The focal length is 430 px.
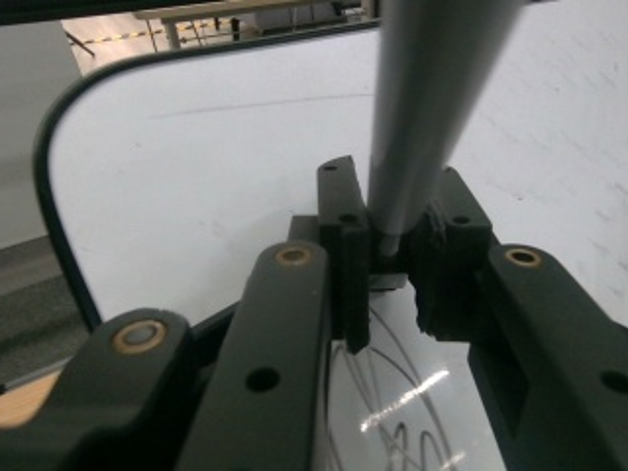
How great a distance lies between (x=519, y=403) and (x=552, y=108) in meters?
0.13

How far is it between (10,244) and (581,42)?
1526 mm

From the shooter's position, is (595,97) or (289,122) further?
(595,97)

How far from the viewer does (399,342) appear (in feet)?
0.38

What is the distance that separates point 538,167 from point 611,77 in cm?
7.2

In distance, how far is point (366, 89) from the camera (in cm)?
13.6

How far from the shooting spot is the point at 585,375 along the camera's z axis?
0.166 feet

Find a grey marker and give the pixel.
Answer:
(424,108)

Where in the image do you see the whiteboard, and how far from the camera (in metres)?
[205, 167], 0.114 metres

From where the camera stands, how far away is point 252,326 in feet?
0.21

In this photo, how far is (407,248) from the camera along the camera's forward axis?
98 millimetres

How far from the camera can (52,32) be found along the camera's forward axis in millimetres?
1154

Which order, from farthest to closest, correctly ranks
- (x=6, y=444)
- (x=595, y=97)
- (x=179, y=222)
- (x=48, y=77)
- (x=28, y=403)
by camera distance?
(x=48, y=77) → (x=28, y=403) → (x=595, y=97) → (x=179, y=222) → (x=6, y=444)

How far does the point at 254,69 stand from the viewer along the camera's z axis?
0.413ft

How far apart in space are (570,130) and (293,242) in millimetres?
135

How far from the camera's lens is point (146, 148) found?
0.365ft

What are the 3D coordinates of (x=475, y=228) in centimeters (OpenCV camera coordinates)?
(3.2, -0.1, 8.1)

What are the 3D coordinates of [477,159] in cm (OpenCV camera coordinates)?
(5.6, -2.6, 14.0)

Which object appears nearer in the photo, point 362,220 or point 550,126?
point 362,220
